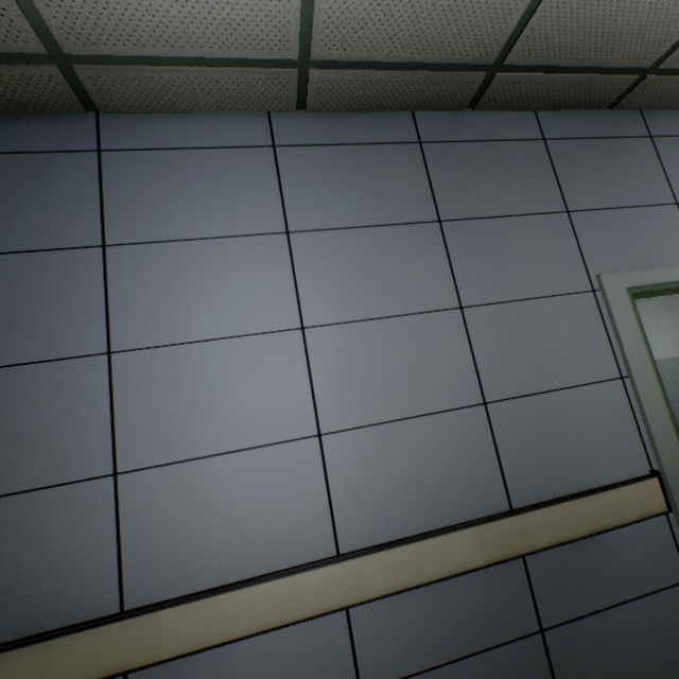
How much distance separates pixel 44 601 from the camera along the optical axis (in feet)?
3.98

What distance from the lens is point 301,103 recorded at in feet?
5.87

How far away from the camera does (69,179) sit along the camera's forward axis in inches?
60.9

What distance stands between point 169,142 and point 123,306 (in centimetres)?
85

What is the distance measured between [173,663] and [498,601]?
4.30 ft

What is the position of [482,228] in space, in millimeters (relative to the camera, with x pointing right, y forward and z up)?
(781, 1857, 607)

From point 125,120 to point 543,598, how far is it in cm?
294

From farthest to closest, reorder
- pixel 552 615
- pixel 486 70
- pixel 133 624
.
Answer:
pixel 486 70 → pixel 552 615 → pixel 133 624

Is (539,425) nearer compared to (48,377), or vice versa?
(48,377)

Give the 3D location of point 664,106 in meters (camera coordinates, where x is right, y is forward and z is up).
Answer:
(2.17, 2.27, 1.55)

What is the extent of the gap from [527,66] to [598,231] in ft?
3.24

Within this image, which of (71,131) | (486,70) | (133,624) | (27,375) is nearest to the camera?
(133,624)

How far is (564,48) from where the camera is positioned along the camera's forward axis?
67.8 inches

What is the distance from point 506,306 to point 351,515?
1.28 metres

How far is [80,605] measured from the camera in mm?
1229

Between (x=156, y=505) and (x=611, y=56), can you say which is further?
(x=611, y=56)

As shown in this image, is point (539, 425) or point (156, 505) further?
point (539, 425)

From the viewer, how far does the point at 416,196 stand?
1.83 meters

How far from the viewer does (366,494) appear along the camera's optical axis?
147 cm

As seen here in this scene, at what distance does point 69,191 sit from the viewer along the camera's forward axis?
1535mm

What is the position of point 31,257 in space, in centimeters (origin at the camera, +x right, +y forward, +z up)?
(-132, 145, 35)

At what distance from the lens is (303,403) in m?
1.51

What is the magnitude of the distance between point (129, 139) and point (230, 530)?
1842 millimetres
